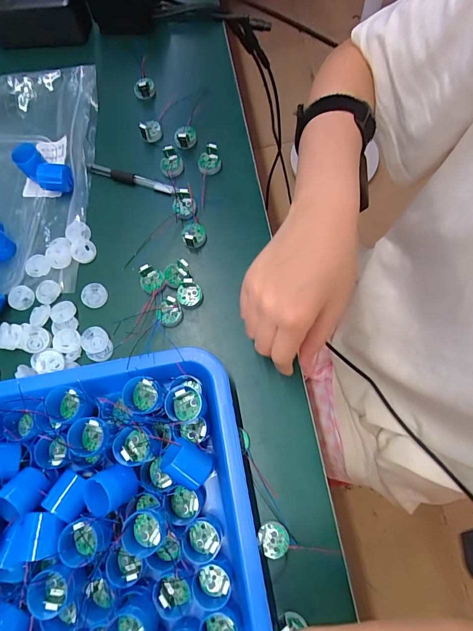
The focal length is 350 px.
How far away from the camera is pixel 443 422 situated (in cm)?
35.1

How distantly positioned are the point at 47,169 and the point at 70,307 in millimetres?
163

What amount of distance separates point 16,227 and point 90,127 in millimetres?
152

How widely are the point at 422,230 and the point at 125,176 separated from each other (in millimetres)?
328

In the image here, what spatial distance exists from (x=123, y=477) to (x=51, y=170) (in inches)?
13.24

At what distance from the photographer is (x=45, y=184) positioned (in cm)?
39.5

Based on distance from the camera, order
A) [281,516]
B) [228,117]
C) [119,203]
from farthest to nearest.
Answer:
[228,117]
[119,203]
[281,516]

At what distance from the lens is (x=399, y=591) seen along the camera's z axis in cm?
85.6

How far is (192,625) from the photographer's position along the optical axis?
247 millimetres

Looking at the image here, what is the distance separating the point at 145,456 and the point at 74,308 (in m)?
0.173

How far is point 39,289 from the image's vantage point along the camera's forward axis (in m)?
0.367

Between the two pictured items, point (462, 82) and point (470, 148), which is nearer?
point (462, 82)

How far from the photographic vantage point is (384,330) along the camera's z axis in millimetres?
418

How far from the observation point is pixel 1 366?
0.341 metres

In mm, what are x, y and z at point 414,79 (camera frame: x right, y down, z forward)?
(141, -189, 300)

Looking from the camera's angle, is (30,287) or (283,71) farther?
(283,71)

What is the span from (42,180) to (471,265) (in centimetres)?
43.4

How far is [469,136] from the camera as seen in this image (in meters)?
0.300

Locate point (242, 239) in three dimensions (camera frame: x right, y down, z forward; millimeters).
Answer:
(4, -79, 376)

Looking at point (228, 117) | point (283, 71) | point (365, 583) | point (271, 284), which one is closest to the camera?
point (271, 284)

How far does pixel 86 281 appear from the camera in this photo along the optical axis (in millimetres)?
373

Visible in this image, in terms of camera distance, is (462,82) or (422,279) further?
(422,279)

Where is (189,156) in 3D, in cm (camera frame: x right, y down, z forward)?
(-5.7, -18.3, 41.4)
